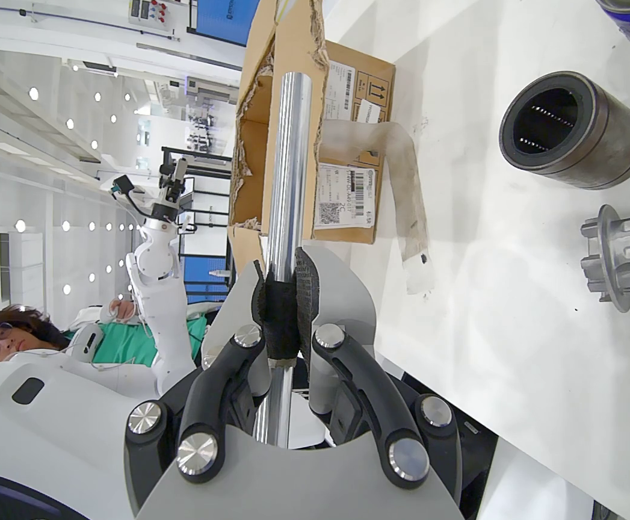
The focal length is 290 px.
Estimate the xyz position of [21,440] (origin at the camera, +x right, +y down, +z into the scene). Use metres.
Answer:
(-0.362, 0.222, 0.326)

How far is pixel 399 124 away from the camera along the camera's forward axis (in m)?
0.354

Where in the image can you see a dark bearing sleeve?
(573, 131)

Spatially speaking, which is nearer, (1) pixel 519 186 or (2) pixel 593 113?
(2) pixel 593 113

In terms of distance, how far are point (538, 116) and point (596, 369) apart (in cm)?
16.5

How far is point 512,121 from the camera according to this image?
0.545ft

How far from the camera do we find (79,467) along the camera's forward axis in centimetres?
33.9

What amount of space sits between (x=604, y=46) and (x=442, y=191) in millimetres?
163

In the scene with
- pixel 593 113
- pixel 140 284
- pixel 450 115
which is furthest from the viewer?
pixel 140 284

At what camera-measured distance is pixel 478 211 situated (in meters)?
0.265

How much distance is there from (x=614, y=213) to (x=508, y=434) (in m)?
0.187

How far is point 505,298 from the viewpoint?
0.237 m

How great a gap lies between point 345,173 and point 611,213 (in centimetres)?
27.6

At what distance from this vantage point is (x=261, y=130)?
23.48 inches

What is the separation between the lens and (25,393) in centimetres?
38.0

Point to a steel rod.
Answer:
(292, 148)

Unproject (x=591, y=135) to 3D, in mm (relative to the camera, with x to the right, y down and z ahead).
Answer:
(135, -61, 132)

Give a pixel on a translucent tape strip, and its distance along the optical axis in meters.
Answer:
[407,191], 0.353 meters

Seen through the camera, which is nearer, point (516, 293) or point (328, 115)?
point (516, 293)

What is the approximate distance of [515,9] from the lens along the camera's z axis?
227 millimetres
